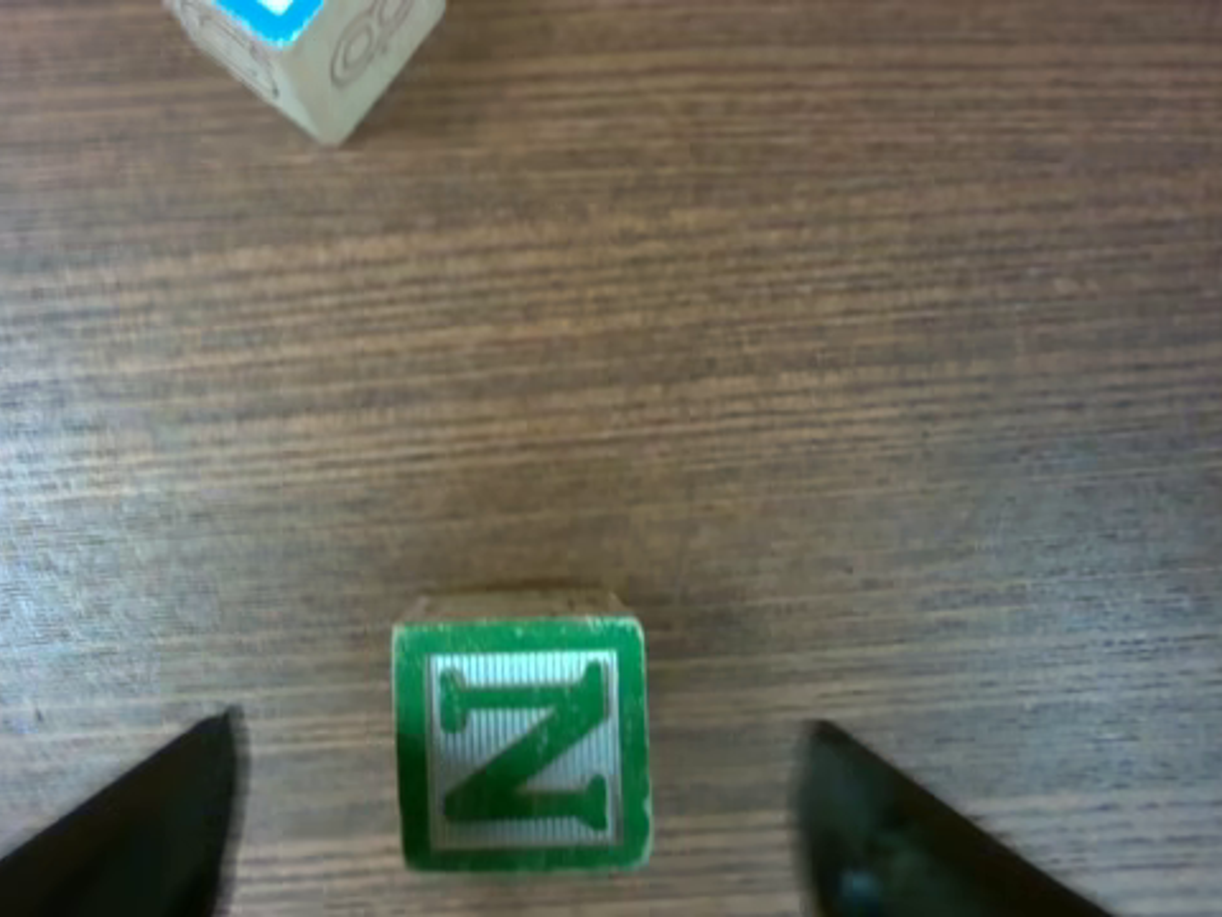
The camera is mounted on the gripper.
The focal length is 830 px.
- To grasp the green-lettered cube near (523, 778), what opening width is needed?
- 2.8 cm
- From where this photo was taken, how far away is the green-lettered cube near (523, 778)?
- 9.3 cm
